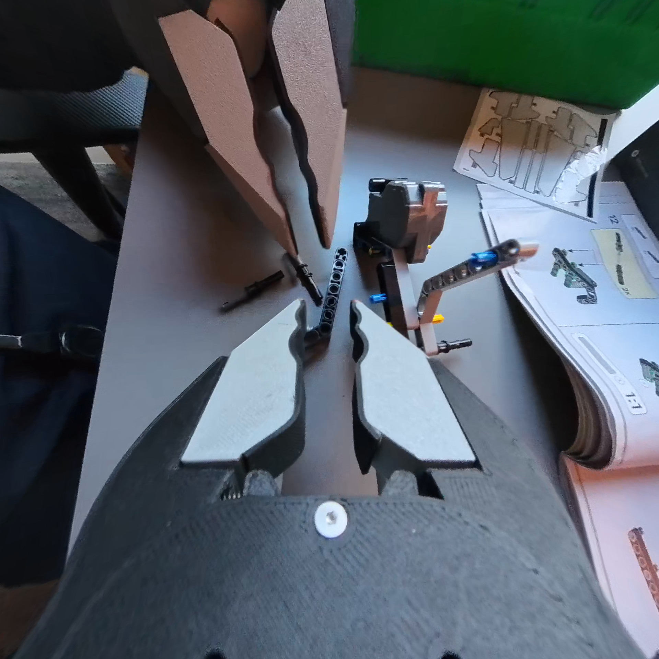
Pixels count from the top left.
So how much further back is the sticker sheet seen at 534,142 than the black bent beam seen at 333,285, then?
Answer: 5.7 centimeters.
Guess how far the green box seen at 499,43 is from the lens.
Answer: 20.3 centimeters.
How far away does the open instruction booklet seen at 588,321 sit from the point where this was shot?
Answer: 16.4 centimeters.
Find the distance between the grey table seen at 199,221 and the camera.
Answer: 17.9 centimeters.
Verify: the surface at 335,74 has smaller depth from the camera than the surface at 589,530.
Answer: Yep.
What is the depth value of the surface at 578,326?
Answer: 16.0 centimeters.
